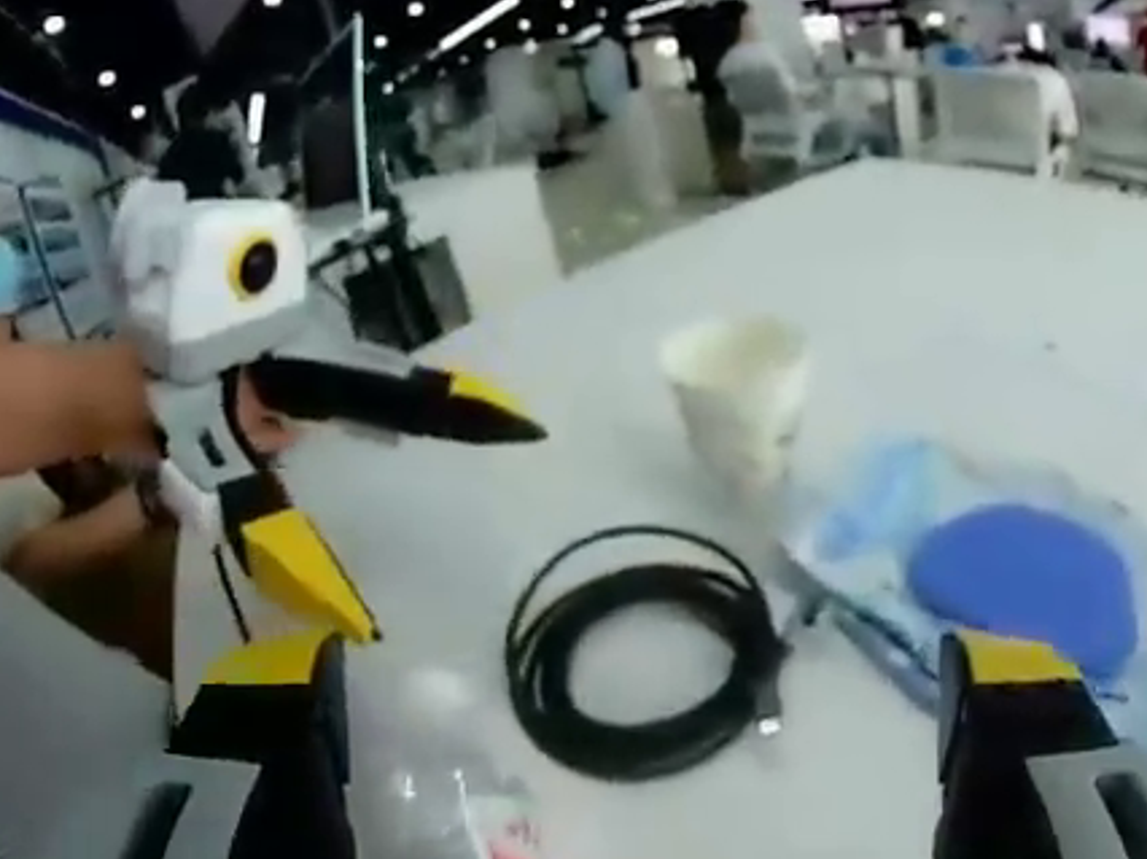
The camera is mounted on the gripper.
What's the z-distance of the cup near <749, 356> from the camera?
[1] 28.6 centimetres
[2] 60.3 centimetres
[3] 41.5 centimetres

1

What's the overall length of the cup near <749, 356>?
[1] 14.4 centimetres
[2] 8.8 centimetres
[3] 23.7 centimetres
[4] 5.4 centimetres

2

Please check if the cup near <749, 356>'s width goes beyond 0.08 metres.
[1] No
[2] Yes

1

